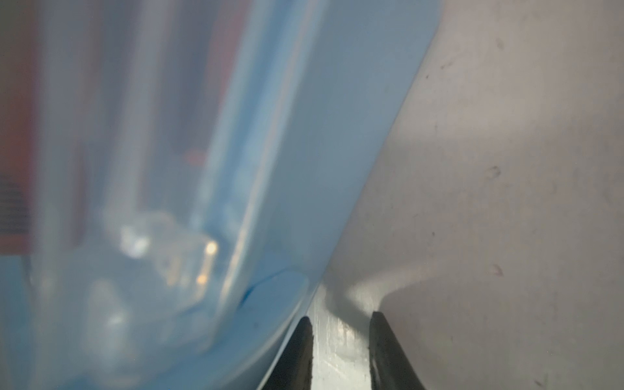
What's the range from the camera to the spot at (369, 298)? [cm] About 9.9 cm.
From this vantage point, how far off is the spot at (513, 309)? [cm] 7.7 cm.
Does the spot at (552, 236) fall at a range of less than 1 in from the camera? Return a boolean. False
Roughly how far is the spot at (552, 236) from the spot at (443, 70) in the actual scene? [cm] 6.6 cm or so.
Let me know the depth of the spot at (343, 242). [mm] I'd estimate 104 mm.
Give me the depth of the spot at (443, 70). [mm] I'd say 83 mm.
